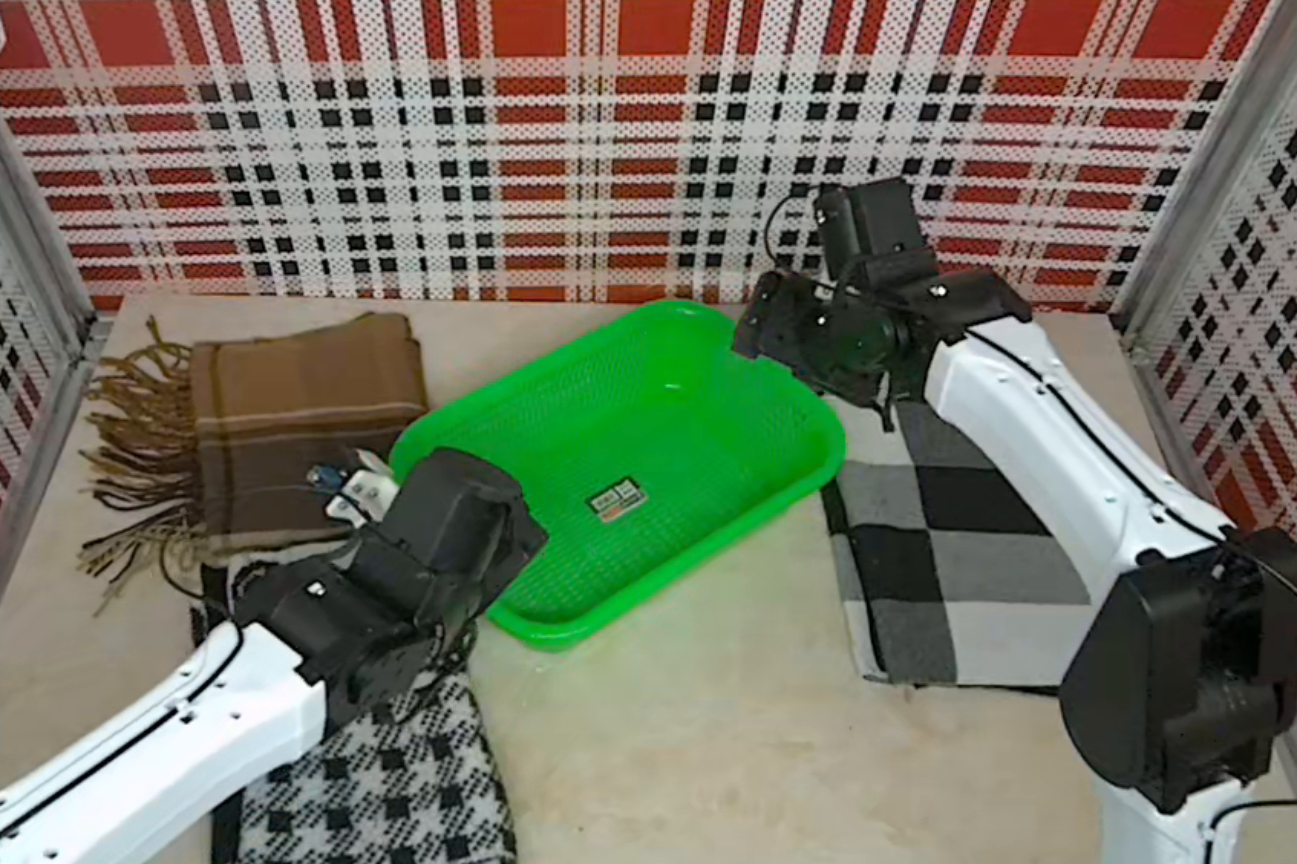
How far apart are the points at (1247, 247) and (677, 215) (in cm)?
55.7
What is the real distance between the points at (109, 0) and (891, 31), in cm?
69.8
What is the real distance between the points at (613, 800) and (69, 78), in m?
0.815
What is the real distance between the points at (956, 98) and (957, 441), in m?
0.334
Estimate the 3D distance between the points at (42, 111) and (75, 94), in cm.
4.2
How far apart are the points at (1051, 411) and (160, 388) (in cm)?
88.8
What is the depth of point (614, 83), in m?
1.072
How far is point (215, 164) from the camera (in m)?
1.139
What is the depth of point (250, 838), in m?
0.830
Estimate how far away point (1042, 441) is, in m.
0.595
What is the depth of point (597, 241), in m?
1.239
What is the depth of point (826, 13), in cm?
101.4
